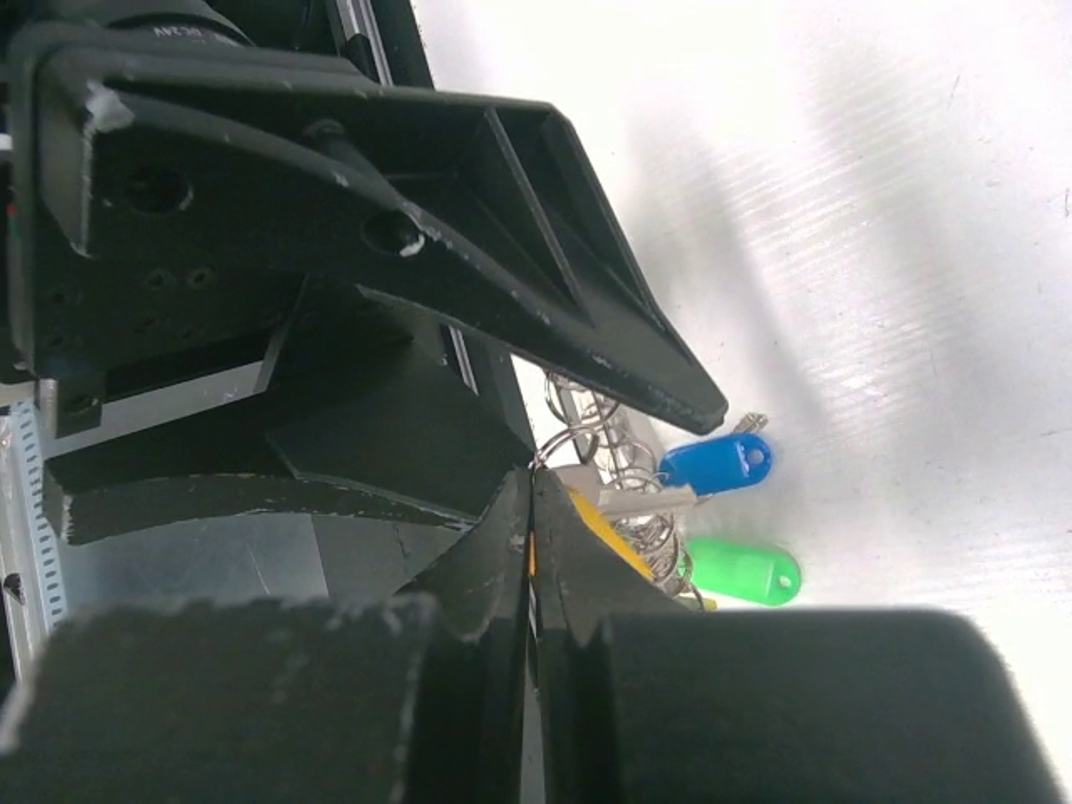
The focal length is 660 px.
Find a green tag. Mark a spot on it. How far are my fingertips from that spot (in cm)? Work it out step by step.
Where the fingertips would meet: at (531, 488), depth ≈ 14.9 cm
Green tag: at (761, 577), depth ≈ 25.9 cm
Forward = object depth - fingertip depth = 25.9 - 14.9 = 11.0 cm
Right of the fingertips ≈ 9.0 cm
Down from the fingertips ≈ 4.9 cm
Distance = sqrt(forward^2 + right^2 + down^2) = sqrt(11.0^2 + 9.0^2 + 4.9^2) = 15.0 cm
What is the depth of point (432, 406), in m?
0.176
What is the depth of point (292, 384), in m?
0.156
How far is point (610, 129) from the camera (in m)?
0.301
